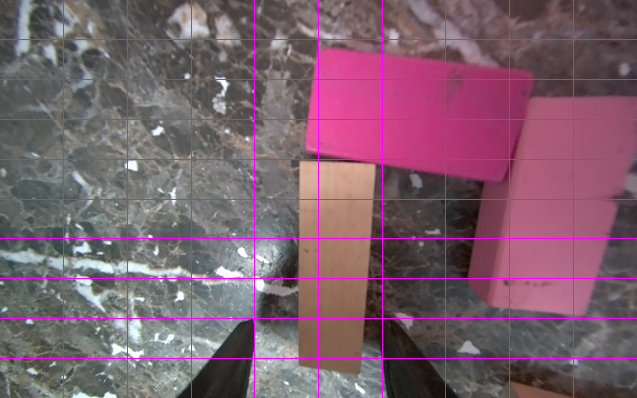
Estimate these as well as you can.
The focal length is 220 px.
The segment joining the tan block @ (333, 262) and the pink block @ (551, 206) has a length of 6.7 cm.
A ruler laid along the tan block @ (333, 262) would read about 7.4 cm.
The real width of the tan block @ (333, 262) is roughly 2.5 cm.
